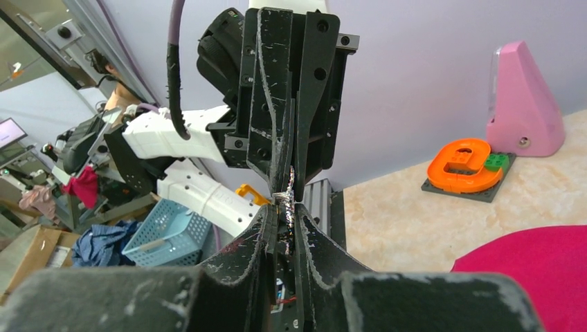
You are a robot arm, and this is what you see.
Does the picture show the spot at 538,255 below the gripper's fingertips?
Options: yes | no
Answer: yes
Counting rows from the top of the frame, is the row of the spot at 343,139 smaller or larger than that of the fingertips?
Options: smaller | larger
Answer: smaller
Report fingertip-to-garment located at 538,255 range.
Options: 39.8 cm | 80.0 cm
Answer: 39.8 cm
